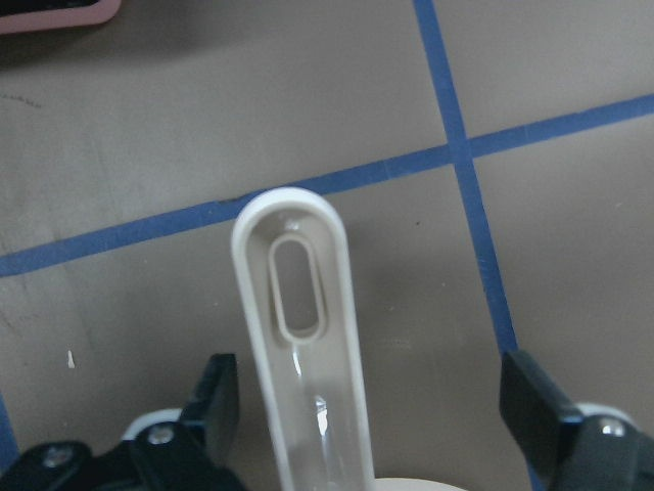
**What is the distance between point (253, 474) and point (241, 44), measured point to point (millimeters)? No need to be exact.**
200

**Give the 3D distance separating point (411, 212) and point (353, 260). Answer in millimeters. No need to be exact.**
36

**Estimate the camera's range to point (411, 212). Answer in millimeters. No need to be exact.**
229

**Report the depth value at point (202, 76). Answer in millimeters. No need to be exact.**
218

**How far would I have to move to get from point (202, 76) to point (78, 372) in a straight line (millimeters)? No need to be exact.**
146

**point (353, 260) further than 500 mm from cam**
No

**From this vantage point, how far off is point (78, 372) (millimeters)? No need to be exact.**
216

